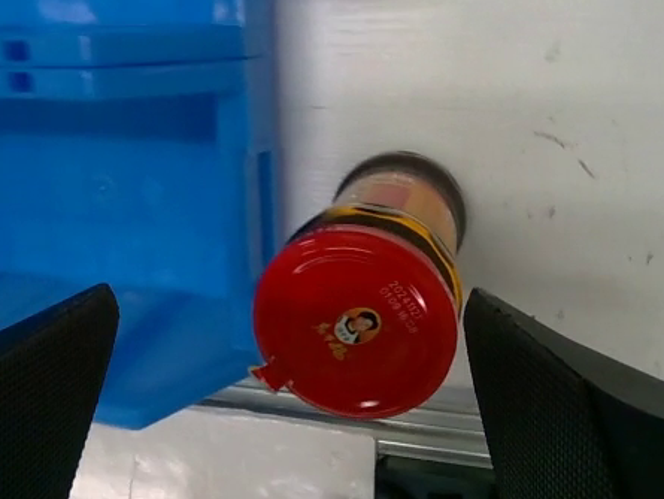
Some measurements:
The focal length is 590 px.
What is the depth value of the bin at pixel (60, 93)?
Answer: 8.0 inches or so.
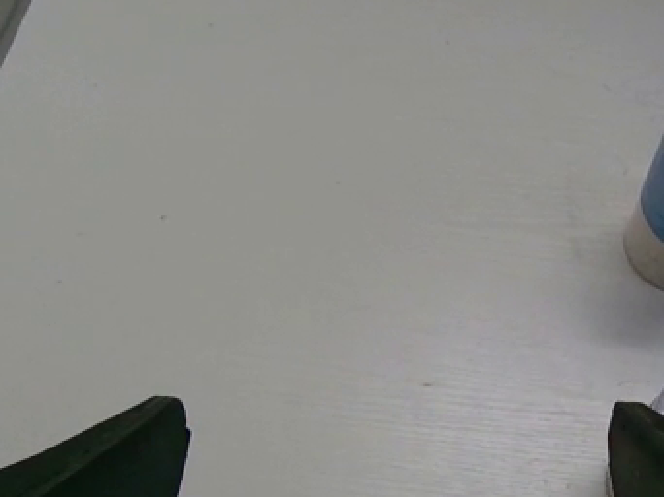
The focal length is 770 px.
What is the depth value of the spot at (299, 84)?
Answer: 19.4 inches or so.
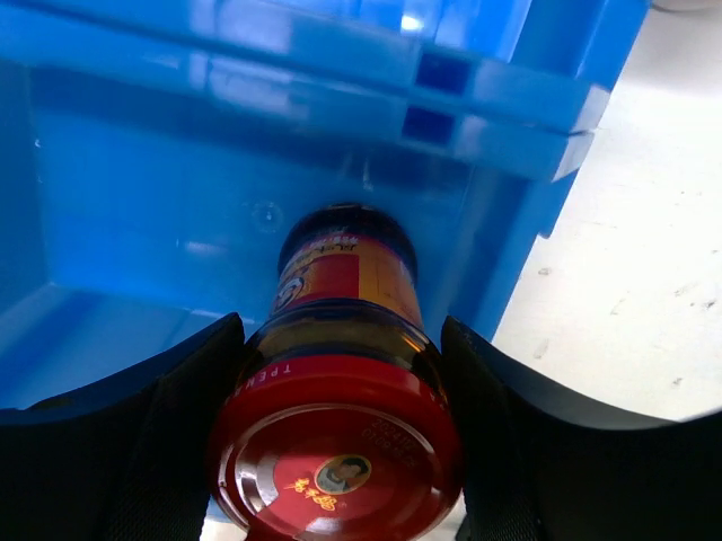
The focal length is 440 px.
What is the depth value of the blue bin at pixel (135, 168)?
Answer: 8.2 inches or so.
